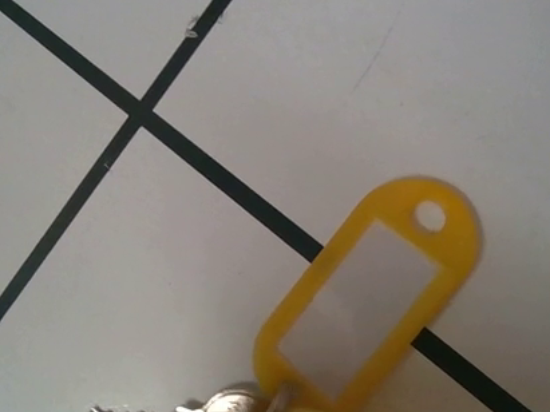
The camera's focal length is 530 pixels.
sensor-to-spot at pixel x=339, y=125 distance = 4.0 inches.
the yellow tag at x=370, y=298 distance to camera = 3.7 inches.
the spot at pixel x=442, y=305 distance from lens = 3.6 inches.
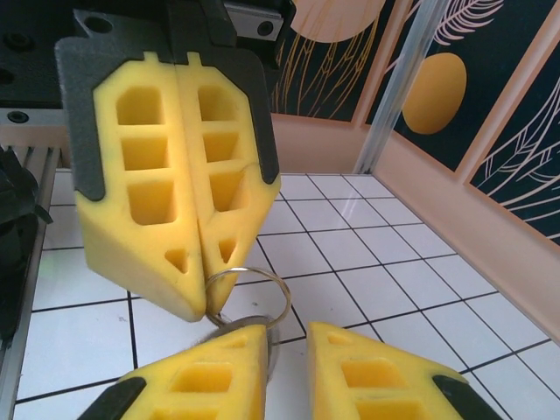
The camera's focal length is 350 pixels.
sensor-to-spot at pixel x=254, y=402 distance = 2.5 inches.
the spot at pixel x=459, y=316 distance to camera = 21.0 inches.
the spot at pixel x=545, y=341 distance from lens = 21.0 inches.
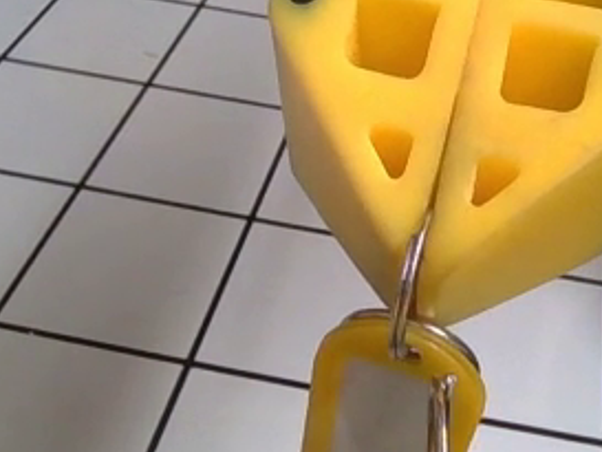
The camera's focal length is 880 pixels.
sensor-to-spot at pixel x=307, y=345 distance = 17.0 inches.
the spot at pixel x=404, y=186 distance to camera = 3.9 inches.
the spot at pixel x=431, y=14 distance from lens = 4.1 inches.
